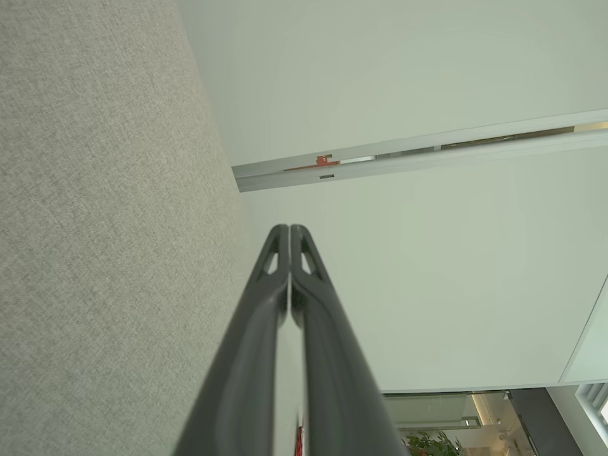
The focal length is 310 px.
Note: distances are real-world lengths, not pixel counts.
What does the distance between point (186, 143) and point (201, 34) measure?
1.478ft

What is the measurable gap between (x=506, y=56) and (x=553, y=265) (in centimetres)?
59.7

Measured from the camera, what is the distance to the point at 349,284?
3.165 feet

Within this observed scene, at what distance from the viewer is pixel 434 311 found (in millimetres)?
1011

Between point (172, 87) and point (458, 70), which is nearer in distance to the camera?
point (172, 87)

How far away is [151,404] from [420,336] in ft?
3.393

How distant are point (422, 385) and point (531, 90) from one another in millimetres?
1071

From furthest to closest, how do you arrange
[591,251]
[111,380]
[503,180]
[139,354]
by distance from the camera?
[591,251] → [503,180] → [139,354] → [111,380]

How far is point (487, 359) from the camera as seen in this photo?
1.129m

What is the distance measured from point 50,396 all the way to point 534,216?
3.155 ft

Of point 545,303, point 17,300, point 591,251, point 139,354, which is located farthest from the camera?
point 545,303

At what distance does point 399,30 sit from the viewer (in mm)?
579

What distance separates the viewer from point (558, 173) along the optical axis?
2.372 ft

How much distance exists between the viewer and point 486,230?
0.831 meters

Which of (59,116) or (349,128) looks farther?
(349,128)

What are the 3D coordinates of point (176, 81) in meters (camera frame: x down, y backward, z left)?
(-0.147, -0.290, 0.127)

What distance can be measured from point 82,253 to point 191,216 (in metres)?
0.126

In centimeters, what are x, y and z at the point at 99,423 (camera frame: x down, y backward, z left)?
(11.4, -16.7, 11.8)

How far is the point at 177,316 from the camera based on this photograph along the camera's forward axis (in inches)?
9.67

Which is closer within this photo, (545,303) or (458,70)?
(458,70)

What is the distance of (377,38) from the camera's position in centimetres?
58.9

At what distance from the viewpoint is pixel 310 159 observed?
74.1cm

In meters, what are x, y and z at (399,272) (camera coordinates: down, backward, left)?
(0.129, -0.928, -0.278)
